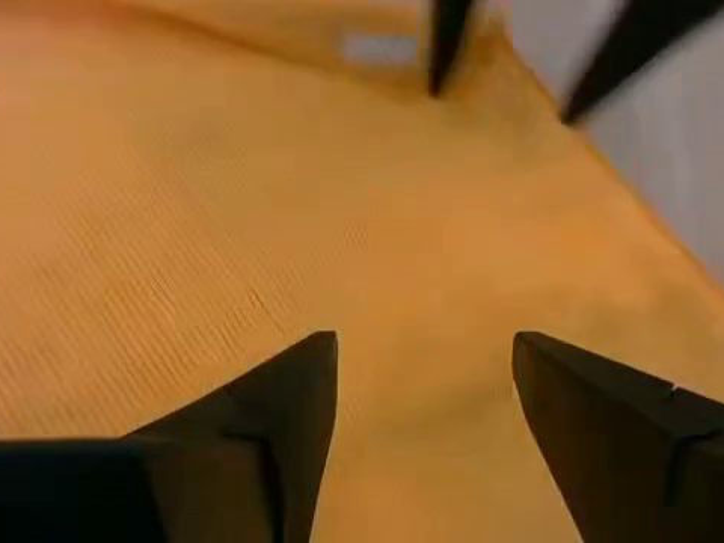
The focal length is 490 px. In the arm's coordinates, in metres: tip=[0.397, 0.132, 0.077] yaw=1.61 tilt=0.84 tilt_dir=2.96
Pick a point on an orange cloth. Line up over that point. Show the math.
Orange cloth: pixel (178, 198)
Spot straight below the gripper: (384, 381)
Gap right in the image ≈ -0.059 m
Gap up in the image ≈ 0.045 m
Image right, in the arm's axes = (cos(yaw), sin(yaw)) = (cos(1.61), sin(1.61)) = (-0.039, 0.999)
Image up, in the arm's axes = (-sin(yaw), cos(yaw)) = (-0.999, -0.039)
Move = gap right × image right + gap up × image up = -0.059 × (-0.039, 0.999) + 0.045 × (-0.999, -0.039) = (-0.043, -0.061) m
Target = tip + move = (0.397, 0.132) + (-0.043, -0.061) = (0.354, 0.071) m
Distance to move = √((-0.043)² + (-0.061)²) = 0.075 m
Already lined up (within 0.02 m)? 0.075 ≥ 0.02, so no
